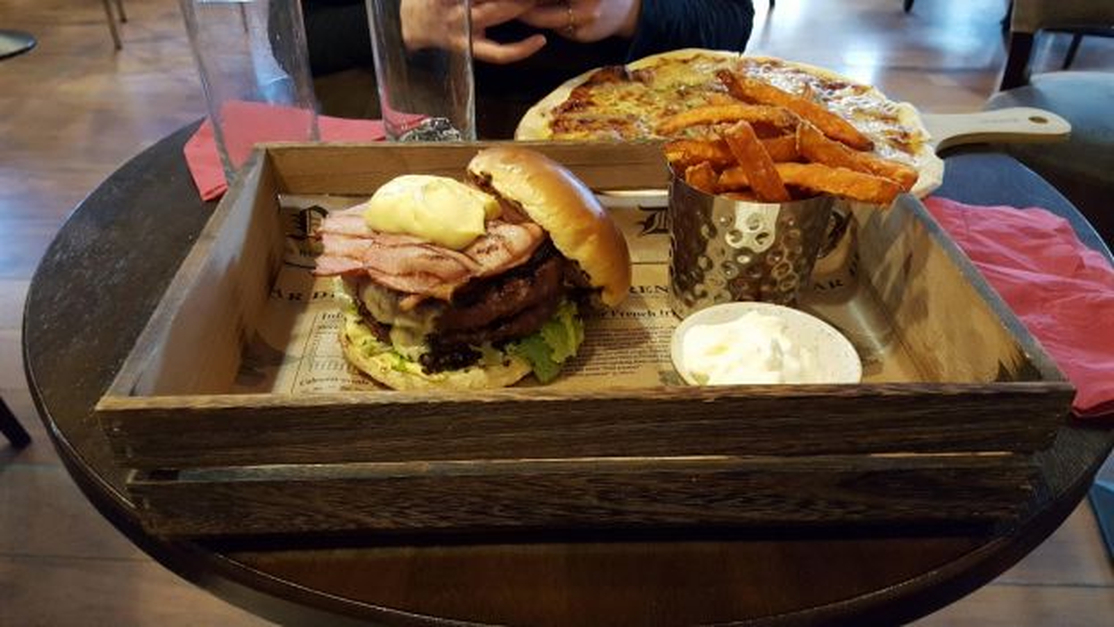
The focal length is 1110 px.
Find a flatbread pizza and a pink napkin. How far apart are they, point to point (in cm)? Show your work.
Flatbread pizza: pixel (704, 91), depth ~ 82.6 cm
Pink napkin: pixel (263, 129), depth ~ 67.3 cm
Difference in the image plane ~ 29.2 cm
Depth difference = 82.6 - 67.3 = 15.3 cm
Distance = sqrt(difference in the image plane**2 + depth difference**2) = sqrt(29.2**2 + 15.3**2) = 33.0 cm
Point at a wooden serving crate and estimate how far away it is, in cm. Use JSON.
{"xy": [561, 429], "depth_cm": 40.2}
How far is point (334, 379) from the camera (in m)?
0.519
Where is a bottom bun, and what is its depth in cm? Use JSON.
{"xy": [413, 370], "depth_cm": 51.5}
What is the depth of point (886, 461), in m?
0.414
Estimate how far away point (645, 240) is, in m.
0.609
